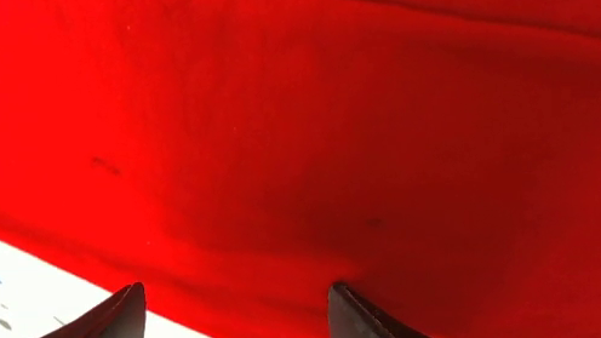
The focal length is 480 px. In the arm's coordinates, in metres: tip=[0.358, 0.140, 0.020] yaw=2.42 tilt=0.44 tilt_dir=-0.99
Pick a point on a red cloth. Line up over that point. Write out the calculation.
Red cloth: pixel (235, 125)
Spot straight below the gripper: (251, 268)
Offset right in the picture ≈ -0.005 m
Offset up in the picture ≈ 0.051 m
Picture right, in the arm's axes = (cos(yaw), sin(yaw)) = (cos(2.42), sin(2.42)) = (-0.751, 0.661)
Picture up, in the arm's axes = (-sin(yaw), cos(yaw)) = (-0.661, -0.751)
Move = offset right × picture right + offset up × picture up = -0.005 × (-0.751, 0.661) + 0.051 × (-0.661, -0.751) = (-0.030, -0.042) m
Target = tip + move = (0.358, 0.140) + (-0.030, -0.042) = (0.328, 0.098) m
Length of the move = √((-0.030)² + (-0.042)²) = 0.052 m
Lined up to begin with (within 0.02 m)? 0.052 ≥ 0.02, so no
